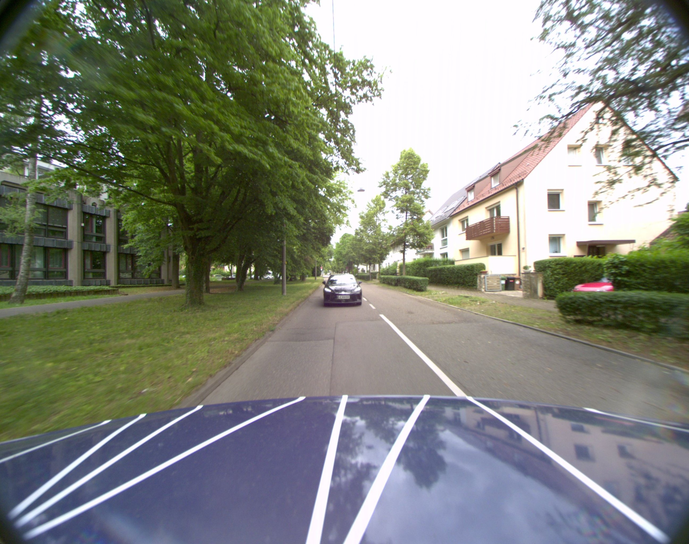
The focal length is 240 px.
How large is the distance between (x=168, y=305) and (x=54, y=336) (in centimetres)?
631

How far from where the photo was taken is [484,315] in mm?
8613

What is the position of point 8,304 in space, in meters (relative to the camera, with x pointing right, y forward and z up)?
(-17.19, 12.33, -1.53)

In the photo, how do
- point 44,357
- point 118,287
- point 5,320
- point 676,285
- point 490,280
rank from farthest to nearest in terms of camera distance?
1. point 118,287
2. point 490,280
3. point 5,320
4. point 676,285
5. point 44,357

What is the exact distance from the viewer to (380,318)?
8593 mm

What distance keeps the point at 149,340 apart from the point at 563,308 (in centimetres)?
1047

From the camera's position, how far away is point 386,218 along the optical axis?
30.7m

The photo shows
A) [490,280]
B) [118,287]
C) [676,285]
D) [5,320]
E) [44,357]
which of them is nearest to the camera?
[44,357]

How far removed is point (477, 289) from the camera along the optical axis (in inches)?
626

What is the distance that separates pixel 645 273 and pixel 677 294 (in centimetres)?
82

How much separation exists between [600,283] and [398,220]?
13.8 meters

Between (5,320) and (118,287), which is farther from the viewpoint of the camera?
(118,287)

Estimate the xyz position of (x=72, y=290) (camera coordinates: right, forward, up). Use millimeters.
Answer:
(-18229, 16157, -1034)

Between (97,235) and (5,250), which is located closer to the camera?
(5,250)

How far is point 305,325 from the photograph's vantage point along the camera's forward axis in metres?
7.82

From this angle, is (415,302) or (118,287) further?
(118,287)

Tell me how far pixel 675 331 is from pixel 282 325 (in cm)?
859

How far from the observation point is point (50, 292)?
1445cm

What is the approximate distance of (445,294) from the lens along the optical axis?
15.1m

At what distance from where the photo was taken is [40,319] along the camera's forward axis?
876cm

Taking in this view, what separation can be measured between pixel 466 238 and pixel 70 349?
965 inches

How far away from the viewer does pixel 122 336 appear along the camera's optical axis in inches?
260

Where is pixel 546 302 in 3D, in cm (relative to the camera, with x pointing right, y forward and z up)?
(886, 1071, -122)
